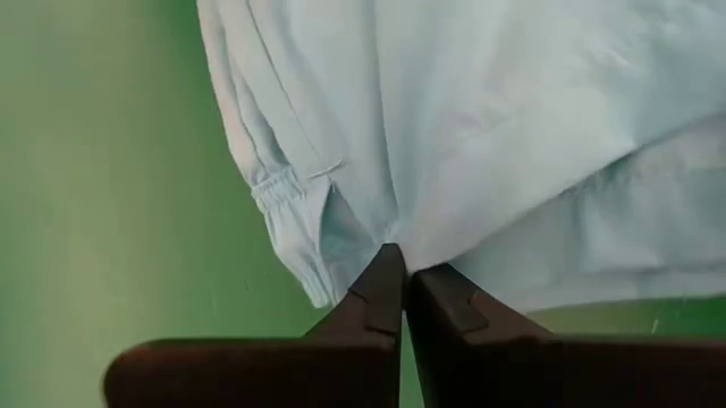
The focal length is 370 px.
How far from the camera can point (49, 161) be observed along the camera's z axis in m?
0.18

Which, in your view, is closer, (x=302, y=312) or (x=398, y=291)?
(x=398, y=291)

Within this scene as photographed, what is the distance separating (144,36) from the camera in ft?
0.59

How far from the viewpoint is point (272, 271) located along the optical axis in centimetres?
17.2

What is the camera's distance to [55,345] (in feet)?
0.60

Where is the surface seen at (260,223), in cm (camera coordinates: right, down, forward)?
(-4.8, 0.9, 17.3)

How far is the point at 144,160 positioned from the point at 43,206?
5.9 cm

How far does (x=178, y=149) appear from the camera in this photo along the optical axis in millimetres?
177

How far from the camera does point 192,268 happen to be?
0.577ft

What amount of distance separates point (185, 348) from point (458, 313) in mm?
46

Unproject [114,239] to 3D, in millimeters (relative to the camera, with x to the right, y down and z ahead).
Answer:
(-123, 17, 179)

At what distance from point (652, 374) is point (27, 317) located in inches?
9.83

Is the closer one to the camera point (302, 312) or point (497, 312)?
point (497, 312)

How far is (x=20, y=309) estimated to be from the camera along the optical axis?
184 millimetres

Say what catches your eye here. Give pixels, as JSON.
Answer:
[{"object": "teal garment", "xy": [391, 237]}]

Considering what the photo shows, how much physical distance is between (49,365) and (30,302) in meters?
0.03

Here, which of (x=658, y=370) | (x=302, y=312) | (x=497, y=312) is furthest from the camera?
(x=302, y=312)

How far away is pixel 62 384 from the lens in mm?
181
